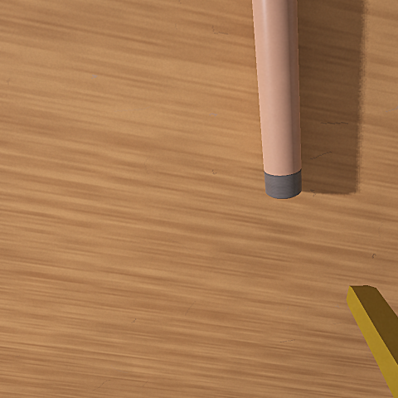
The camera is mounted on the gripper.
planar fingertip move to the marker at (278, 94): Right 2.0 inches and up 1.4 inches.
